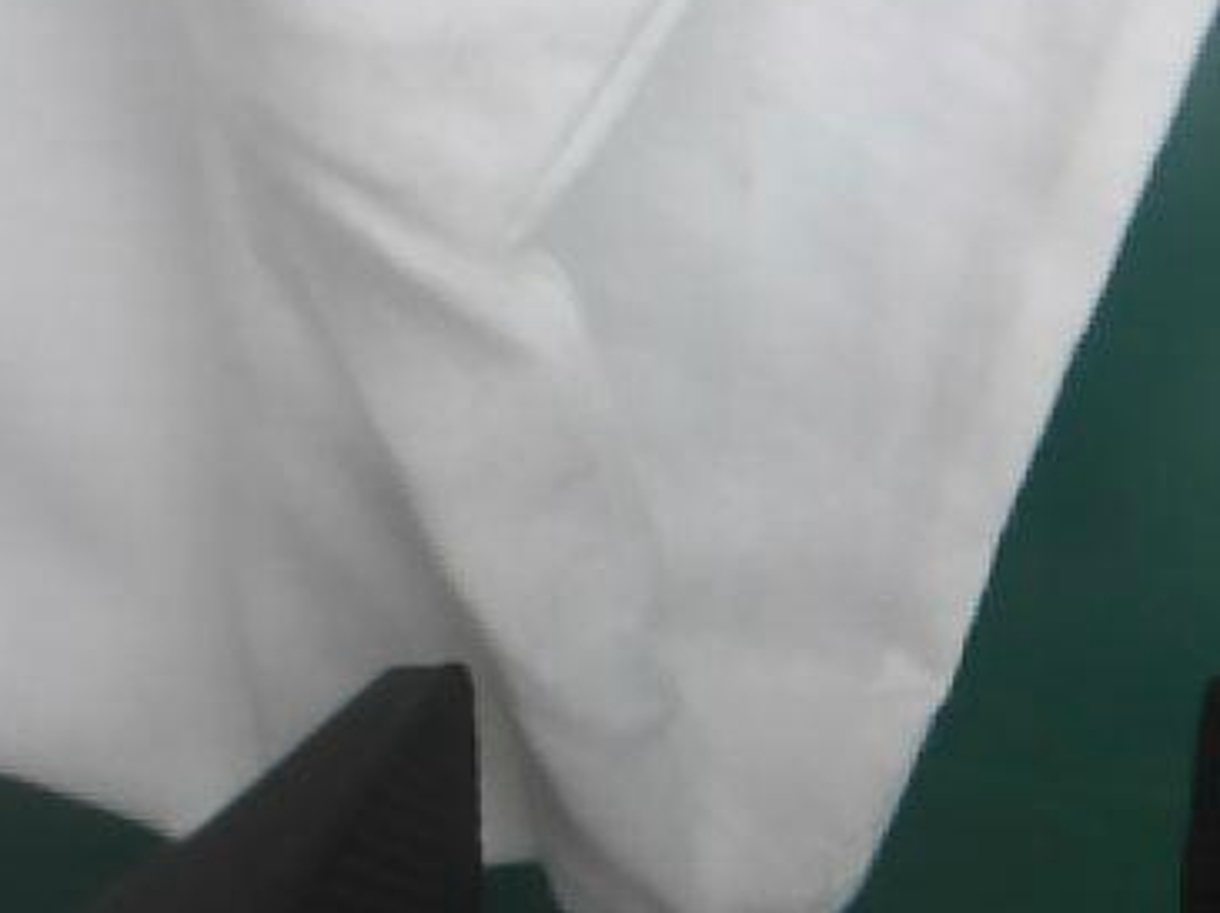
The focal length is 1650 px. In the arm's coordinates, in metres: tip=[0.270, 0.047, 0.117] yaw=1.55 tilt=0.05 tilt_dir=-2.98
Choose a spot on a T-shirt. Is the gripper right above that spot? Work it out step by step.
T-shirt: pixel (723, 774)
Going straight down, the gripper lands at: (833, 588)
Gap right in the image: about -0.011 m
Gap up in the image: about -0.018 m
Image right, in the arm's axes = (cos(yaw), sin(yaw)) = (cos(1.55), sin(1.55)) = (0.021, 1.000)
Image up, in the arm's axes = (-sin(yaw), cos(yaw)) = (-1.000, 0.021)
Move = gap right * image right + gap up * image up = -0.011 * (0.021, 1.000) + (-0.018) * (-1.000, 0.021) = (0.018, -0.011) m
New position = tip + move = (0.270, 0.047) + (0.018, -0.011) = (0.288, 0.036) m
Distance to move = sqrt(0.018^2 + (-0.011)^2) = 0.021 m
Lined up (within 0.02 m)? 0.021 >= 0.02, so no
